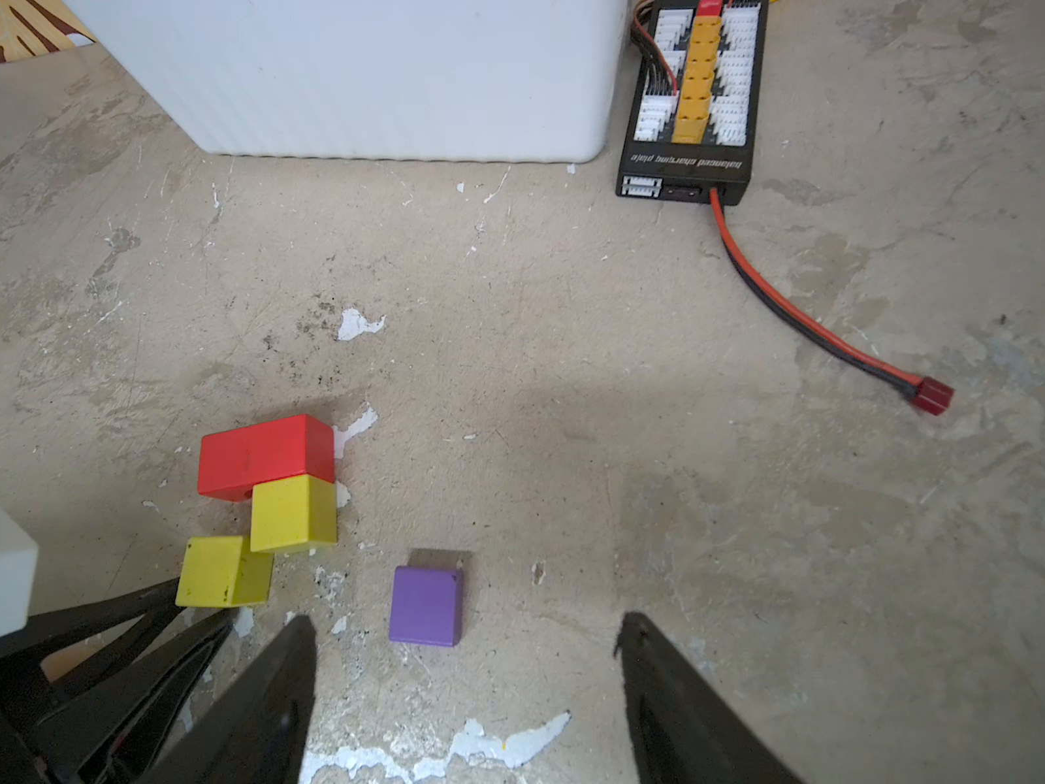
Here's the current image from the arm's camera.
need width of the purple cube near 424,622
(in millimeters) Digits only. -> 32
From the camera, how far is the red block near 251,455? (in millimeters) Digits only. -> 224
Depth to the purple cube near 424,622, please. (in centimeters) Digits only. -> 19.5
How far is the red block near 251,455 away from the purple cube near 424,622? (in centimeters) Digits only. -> 11.5
